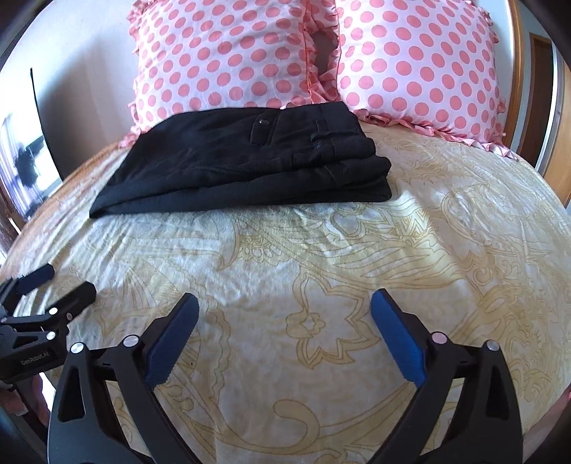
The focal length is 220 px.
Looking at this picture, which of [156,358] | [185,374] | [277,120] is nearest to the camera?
[156,358]

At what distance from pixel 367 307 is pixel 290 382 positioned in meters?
0.057

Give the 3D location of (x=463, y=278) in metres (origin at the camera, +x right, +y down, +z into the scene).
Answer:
(0.109, 0.028, 0.100)

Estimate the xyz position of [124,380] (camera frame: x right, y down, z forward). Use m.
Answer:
(-0.049, 0.046, 0.042)

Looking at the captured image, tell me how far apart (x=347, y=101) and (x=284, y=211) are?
0.302 metres

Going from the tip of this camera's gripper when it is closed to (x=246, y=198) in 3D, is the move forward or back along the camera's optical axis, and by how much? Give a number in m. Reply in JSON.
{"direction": "forward", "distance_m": 0.030}

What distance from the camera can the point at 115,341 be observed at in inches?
3.73

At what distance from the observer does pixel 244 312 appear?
0.373 ft

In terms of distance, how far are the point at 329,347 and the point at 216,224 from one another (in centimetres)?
12.1

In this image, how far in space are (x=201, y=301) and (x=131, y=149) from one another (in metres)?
0.264

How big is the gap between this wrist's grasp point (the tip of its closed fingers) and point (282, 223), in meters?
0.054

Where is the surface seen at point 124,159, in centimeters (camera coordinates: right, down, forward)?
(-22.2, -10.0, 23.3)

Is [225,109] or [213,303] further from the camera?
[225,109]

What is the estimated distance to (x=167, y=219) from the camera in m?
0.178

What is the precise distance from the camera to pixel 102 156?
39.3 centimetres

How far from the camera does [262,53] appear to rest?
0.986ft

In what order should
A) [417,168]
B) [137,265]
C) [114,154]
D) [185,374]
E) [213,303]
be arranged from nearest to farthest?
1. [185,374]
2. [213,303]
3. [137,265]
4. [417,168]
5. [114,154]

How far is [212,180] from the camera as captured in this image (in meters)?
0.158

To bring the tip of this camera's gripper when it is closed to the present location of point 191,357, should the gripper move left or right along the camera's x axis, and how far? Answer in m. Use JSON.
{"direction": "left", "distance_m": 0.050}

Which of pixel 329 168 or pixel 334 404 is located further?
pixel 329 168

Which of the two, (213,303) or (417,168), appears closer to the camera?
(213,303)

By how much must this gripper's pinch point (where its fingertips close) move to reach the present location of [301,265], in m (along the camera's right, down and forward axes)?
(0.009, -0.016, 0.005)

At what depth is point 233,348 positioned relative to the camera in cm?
9.9

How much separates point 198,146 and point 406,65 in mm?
355

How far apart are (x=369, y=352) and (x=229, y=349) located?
7.0 cm

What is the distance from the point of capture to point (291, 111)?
27.6 cm

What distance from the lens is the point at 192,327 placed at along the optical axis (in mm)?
100
